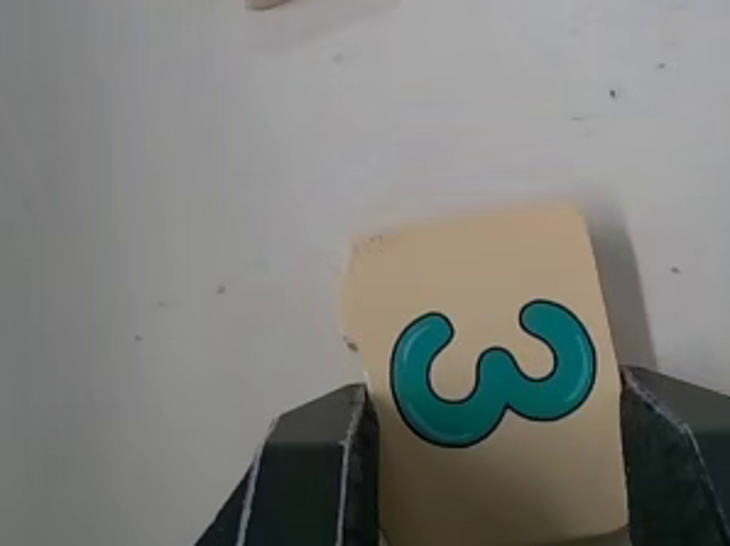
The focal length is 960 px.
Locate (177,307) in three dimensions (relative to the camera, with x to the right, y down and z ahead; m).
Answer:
(-0.022, 0.004, 0.112)

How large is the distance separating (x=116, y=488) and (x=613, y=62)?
7.7 cm

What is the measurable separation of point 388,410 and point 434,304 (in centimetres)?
1.2

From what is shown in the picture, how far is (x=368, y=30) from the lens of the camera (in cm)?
12.5

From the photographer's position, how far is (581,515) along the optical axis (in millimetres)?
93

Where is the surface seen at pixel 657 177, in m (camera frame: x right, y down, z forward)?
(0.034, -0.011, 0.113)

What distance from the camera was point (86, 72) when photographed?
127 millimetres

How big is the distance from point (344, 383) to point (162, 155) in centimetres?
3.8

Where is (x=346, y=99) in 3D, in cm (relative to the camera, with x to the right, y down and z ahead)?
(-0.2, -2.1, 12.1)

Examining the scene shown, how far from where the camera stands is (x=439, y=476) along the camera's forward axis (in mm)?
96

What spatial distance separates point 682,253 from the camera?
4.27 inches

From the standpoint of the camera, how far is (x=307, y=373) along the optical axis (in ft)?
0.354

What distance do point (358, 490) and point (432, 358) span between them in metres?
0.024

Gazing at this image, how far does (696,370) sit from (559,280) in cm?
1.8

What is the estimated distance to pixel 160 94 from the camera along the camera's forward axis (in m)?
0.124

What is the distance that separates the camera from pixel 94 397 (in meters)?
0.109

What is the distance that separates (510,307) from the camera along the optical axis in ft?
0.331

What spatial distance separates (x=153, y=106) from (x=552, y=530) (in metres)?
0.072
